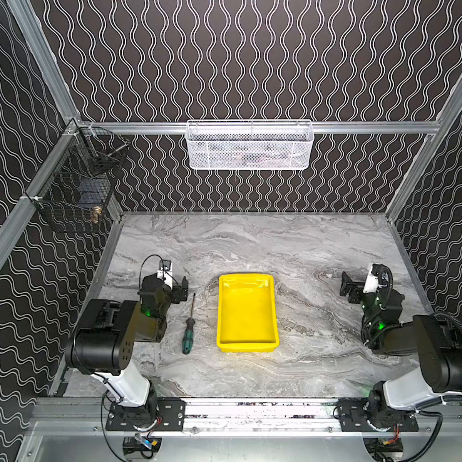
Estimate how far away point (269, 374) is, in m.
0.831
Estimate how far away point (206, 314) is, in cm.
94.5
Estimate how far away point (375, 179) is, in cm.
113.4
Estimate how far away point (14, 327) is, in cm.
69.9
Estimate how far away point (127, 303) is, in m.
0.541
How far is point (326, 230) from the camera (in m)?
1.178
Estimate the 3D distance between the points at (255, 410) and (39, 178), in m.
0.847
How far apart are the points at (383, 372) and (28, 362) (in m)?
0.974
